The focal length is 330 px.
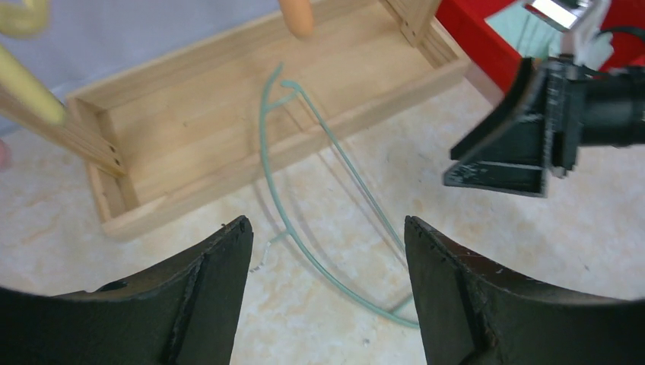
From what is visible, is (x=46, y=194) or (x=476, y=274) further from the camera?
(x=46, y=194)

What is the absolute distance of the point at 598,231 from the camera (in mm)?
460

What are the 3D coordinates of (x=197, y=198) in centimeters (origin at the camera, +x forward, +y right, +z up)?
(44.2, -17.6, -2.1)

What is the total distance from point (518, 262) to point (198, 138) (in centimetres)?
49.4

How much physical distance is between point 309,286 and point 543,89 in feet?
1.100

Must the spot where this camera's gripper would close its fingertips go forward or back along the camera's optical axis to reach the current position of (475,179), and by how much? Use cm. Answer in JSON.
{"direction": "forward", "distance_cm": 13.3}

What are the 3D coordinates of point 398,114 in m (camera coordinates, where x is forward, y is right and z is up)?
(0.526, 0.114, 0.109)

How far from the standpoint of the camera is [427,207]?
18.58 inches

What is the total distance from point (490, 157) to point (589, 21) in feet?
0.393

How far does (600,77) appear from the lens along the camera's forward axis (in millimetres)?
257

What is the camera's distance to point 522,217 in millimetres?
466

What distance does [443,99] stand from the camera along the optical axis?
1.763 ft

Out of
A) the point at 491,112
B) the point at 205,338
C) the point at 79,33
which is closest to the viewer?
the point at 205,338

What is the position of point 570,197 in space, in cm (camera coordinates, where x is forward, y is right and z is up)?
(47.8, 35.7, -2.2)

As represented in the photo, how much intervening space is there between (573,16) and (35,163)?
0.681 m

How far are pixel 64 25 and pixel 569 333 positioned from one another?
0.645m

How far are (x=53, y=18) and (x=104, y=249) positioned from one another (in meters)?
0.333

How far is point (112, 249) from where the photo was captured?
44.7 centimetres

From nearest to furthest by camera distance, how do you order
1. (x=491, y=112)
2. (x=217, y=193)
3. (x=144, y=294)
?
(x=144, y=294)
(x=491, y=112)
(x=217, y=193)

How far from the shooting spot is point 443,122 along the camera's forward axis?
52.2 centimetres

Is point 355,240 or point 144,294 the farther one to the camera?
point 355,240

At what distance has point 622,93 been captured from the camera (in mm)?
245

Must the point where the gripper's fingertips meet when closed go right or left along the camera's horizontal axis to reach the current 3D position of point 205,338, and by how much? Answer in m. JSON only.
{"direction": "left", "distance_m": 0.034}

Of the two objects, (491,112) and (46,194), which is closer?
(491,112)

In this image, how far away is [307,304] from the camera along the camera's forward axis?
42.4 cm

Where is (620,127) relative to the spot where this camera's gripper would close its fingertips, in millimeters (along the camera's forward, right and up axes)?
(99, 223, 61)

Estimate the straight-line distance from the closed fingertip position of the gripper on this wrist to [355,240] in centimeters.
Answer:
31.3
